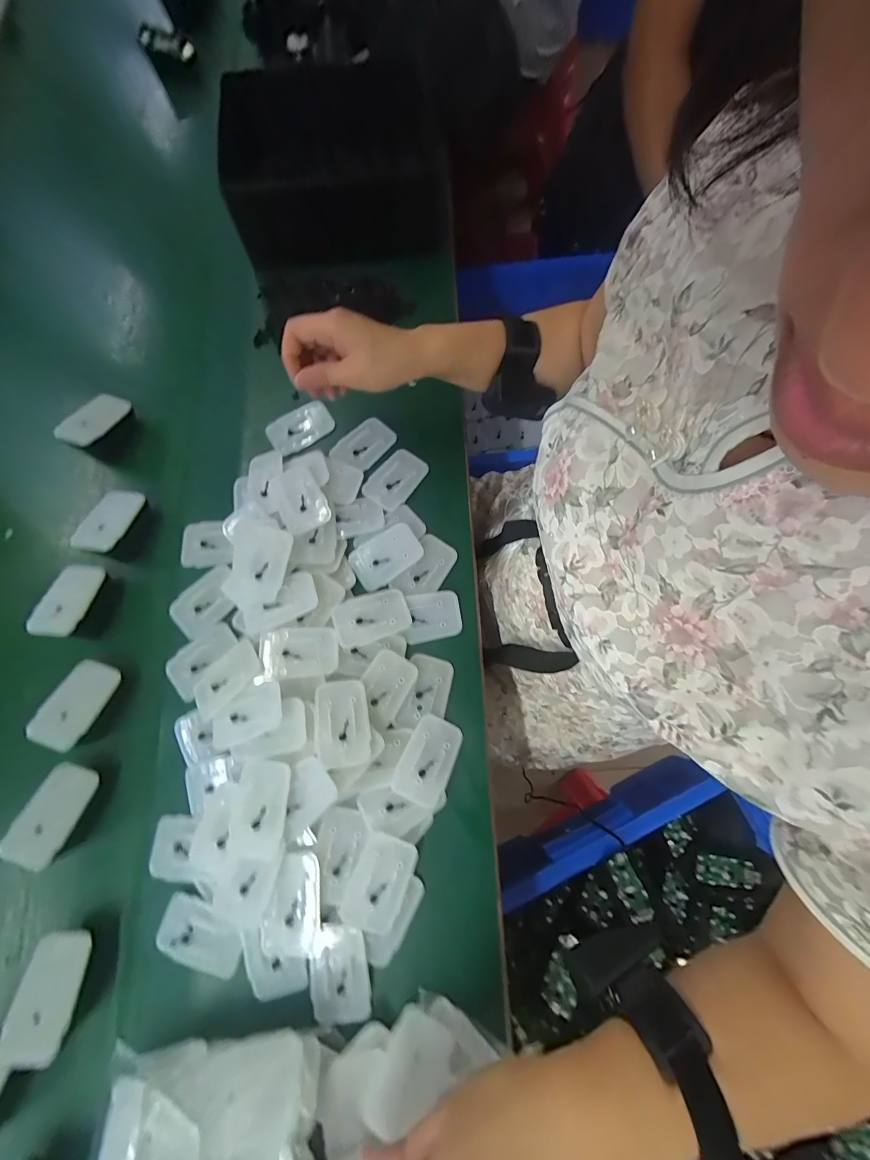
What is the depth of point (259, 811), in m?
0.32
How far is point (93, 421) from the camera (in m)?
0.40
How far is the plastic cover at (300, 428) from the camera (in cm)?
43.5
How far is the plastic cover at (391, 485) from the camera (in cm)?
42.3
